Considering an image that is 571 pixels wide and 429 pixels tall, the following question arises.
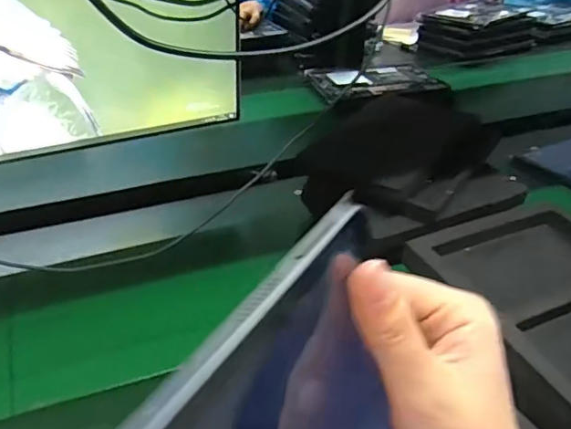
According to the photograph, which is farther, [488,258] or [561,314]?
[488,258]

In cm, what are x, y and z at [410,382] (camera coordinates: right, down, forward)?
(4.2, 5.7, 18.5)

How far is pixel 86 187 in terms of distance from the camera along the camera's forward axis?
3.257 ft

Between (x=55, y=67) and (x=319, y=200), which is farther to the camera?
(x=319, y=200)

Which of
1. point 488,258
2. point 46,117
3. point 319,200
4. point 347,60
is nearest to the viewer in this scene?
point 488,258

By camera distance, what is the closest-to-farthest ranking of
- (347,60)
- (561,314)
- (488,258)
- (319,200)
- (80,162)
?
(561,314) < (488,258) < (319,200) < (80,162) < (347,60)

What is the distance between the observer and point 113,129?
682 millimetres

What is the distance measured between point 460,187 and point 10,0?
565mm

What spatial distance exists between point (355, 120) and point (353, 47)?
480 mm

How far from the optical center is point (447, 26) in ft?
4.150

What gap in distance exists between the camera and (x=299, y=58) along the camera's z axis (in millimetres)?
1188

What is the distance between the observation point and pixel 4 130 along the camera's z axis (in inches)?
24.46

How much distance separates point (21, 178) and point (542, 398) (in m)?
0.851

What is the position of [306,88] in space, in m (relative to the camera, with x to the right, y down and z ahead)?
(0.044, -0.266, 1.127)

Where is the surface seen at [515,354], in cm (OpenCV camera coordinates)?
(20.5, 12.5, 49.0)

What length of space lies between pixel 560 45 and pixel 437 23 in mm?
353

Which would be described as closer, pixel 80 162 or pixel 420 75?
pixel 80 162

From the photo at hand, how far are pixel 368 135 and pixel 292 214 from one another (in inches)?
6.22

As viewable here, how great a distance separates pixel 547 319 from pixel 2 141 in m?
0.625

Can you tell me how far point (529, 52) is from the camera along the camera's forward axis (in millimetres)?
1349

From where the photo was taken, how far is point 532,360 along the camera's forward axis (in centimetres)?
49.0

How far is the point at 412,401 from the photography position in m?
0.187

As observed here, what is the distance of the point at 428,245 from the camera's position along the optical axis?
0.593m
